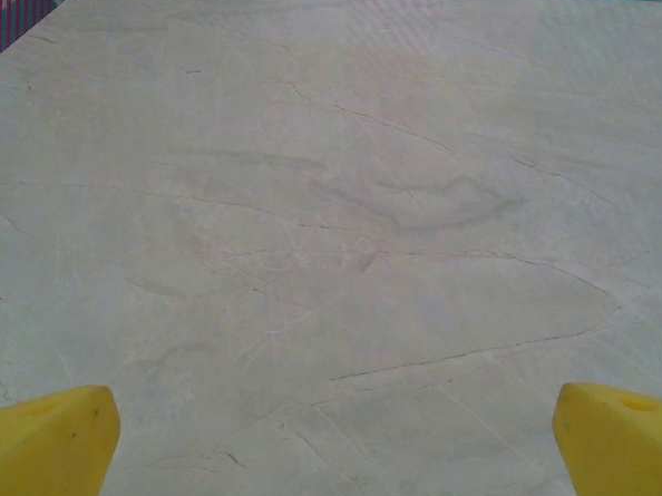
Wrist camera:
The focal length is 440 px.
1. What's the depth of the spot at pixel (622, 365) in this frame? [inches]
6.2 inches.
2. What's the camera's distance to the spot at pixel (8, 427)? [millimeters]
Its depth is about 71 millimeters.
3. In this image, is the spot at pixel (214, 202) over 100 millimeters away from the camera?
Yes
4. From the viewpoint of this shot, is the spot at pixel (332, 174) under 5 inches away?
No
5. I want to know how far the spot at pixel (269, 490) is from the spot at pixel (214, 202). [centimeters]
Approximately 12.6 centimeters.
